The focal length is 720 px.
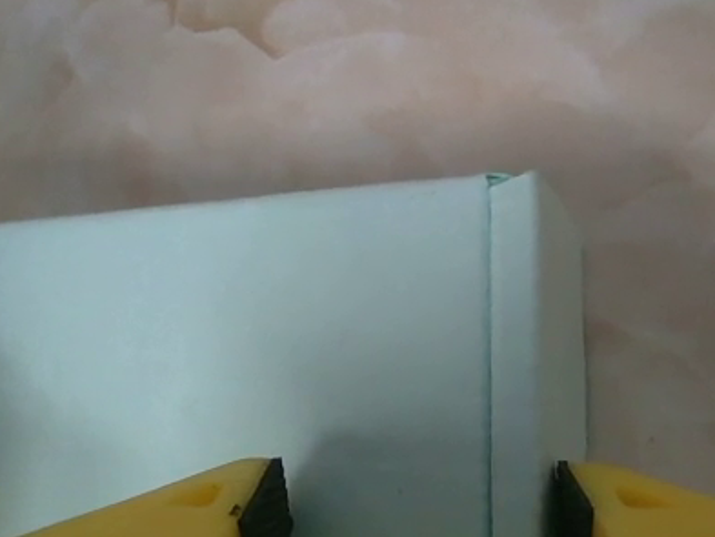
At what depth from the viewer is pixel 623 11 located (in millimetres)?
130

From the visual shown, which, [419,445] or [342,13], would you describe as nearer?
[419,445]

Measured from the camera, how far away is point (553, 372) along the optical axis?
0.317 ft

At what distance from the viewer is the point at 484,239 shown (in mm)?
93

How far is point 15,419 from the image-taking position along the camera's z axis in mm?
123

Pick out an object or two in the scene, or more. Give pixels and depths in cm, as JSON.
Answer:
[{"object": "box", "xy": [199, 350], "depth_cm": 10.9}]

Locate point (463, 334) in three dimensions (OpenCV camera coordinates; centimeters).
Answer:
(1.4, 0.8, 9.2)

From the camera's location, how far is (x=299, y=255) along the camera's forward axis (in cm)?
10.4

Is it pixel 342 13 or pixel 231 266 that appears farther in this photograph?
pixel 342 13

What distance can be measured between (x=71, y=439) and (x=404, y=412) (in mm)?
57

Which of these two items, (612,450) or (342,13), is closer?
(612,450)

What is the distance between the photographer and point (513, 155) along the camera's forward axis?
0.443 ft

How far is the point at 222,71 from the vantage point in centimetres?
17.1

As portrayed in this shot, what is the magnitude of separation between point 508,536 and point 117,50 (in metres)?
0.158

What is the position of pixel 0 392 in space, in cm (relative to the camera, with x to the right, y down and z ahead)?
(-5.9, 2.1, 12.5)

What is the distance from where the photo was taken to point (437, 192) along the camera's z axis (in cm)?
9.7

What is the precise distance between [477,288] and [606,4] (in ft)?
0.242
